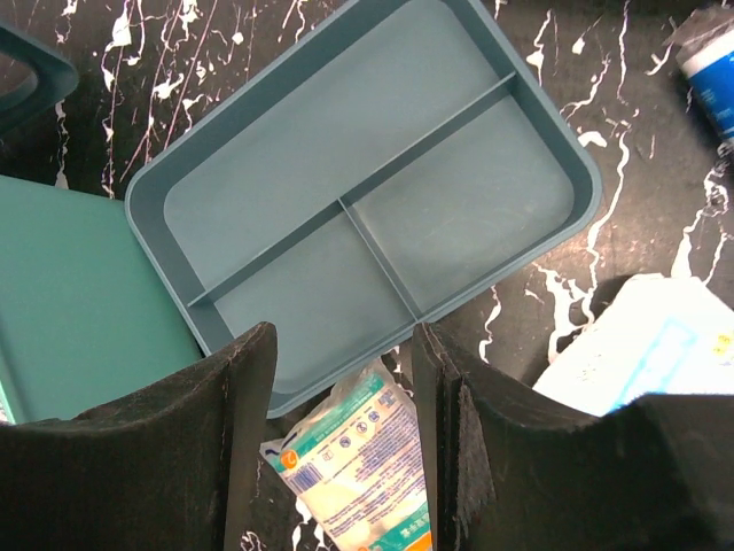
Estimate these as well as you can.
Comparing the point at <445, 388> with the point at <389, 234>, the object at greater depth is the point at <389, 234>.
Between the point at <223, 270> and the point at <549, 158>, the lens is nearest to the point at <549, 158>.
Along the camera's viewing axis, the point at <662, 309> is 20 cm out.
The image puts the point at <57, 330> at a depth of 19 cm.
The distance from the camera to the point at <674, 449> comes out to 3 cm.
